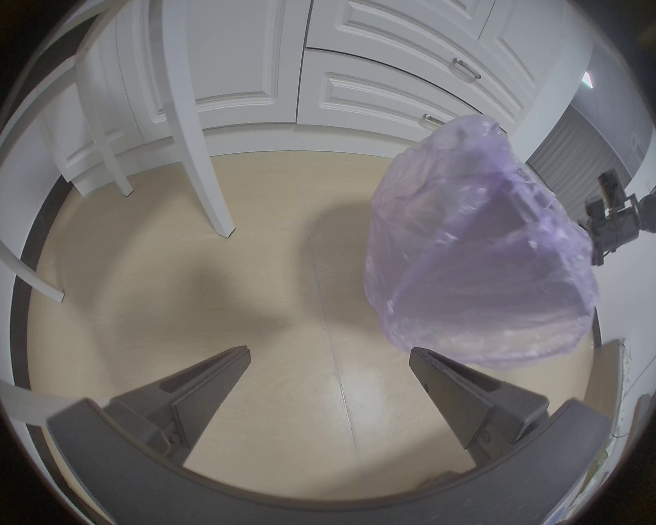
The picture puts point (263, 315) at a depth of 9.6 inches.
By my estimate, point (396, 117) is 14.9 inches from the camera.
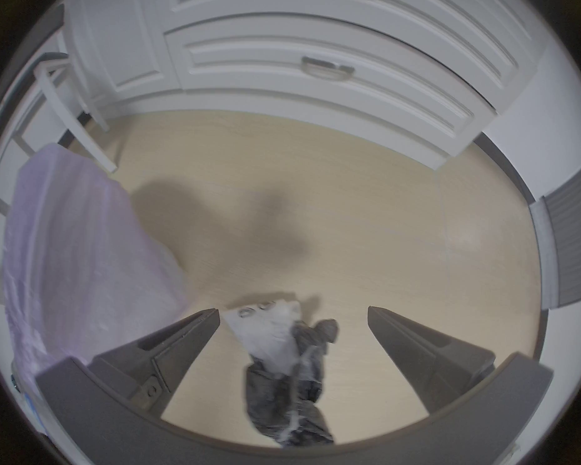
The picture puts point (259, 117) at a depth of 15.3 inches.
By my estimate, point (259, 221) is 11.4 inches from the camera.
